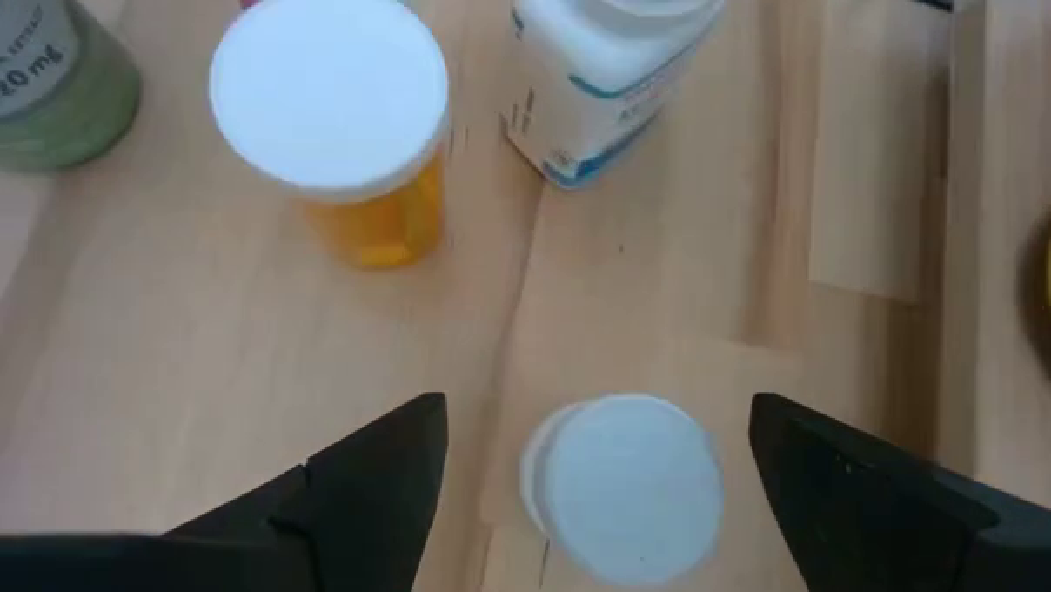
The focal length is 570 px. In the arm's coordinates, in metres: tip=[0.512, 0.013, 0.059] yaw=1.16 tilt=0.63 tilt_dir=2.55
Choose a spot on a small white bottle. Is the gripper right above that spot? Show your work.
Small white bottle: pixel (629, 484)
Where the gripper would land: (607, 412)
Error right in the picture ~ 0.002 m
Error up in the picture ~ -0.012 m
Picture right, in the arm's axes = (cos(yaw), sin(yaw)) = (cos(1.16), sin(1.16)) = (0.399, 0.917)
Picture up, in the arm's axes = (-sin(yaw), cos(yaw)) = (-0.917, 0.399)
Move = error right * picture right + error up * picture up = 0.002 * (0.399, 0.917) + (-0.012) * (-0.917, 0.399) = (0.012, -0.003) m
New position = tip + move = (0.512, 0.013) + (0.012, -0.003) = (0.524, 0.010) m
Distance to move = sqrt(0.012**2 + (-0.003)**2) = 0.012 m
Lined up (within 0.02 m)? 0.012 < 0.02, so yes
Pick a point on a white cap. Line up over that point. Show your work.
White cap: pixel (348, 129)
Where the gripper would land: (607, 412)
Error right in the picture ~ -0.051 m
Error up in the picture ~ 0.052 m
Picture right, in the arm's axes = (cos(yaw), sin(yaw)) = (cos(1.16), sin(1.16)) = (0.399, 0.917)
Picture up, in the arm's axes = (-sin(yaw), cos(yaw)) = (-0.917, 0.399)
Move = error right * picture right + error up * picture up = -0.051 * (0.399, 0.917) + 0.052 * (-0.917, 0.399) = (-0.068, -0.026) m
New position = tip + move = (0.512, 0.013) + (-0.068, -0.026) = (0.444, -0.013) m
Distance to move = sqrt((-0.068)**2 + (-0.026)**2) = 0.073 m
Lined up before moving (within 0.02 m)? 0.073 >= 0.02, so no
